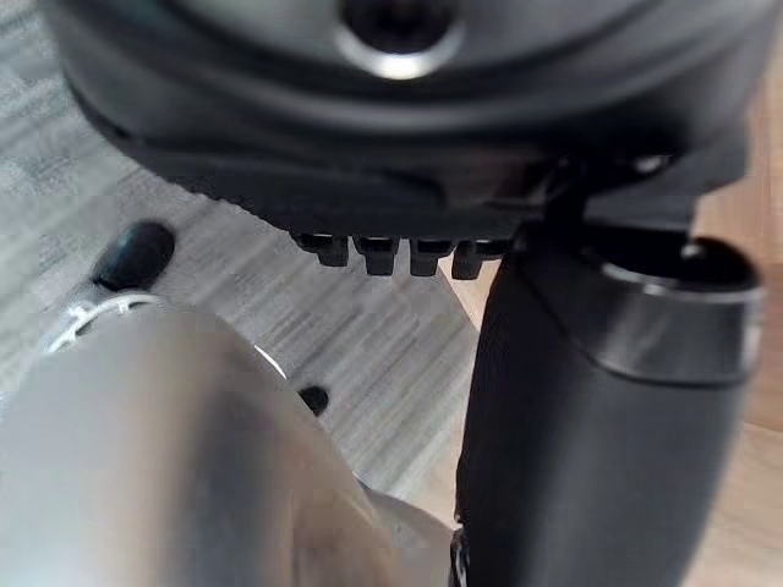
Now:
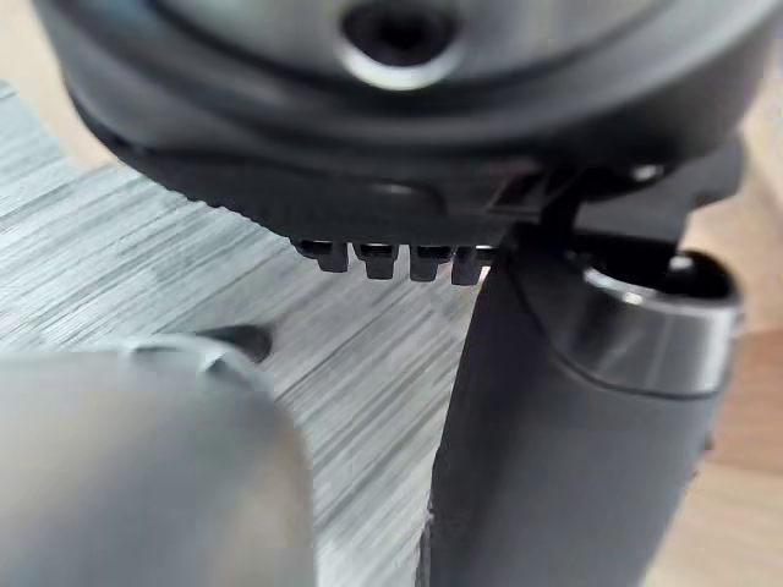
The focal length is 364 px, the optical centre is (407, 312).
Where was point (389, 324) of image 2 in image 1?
hidden
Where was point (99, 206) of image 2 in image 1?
out of view
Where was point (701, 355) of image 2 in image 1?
moved
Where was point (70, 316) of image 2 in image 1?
out of view
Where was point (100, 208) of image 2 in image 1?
out of view
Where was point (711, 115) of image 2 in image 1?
on the gripper
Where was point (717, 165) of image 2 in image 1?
on the gripper
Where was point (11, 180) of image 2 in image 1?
out of view
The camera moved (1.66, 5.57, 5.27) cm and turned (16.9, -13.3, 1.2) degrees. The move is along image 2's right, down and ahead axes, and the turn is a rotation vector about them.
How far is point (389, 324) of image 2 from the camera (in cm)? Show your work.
Match in image 1: hidden, so can't triangulate
Depth by eye ≈ 63.1 cm
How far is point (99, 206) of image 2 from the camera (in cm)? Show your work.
Match in image 1: out of view, so can't triangulate
Depth by eye ≈ 50.6 cm
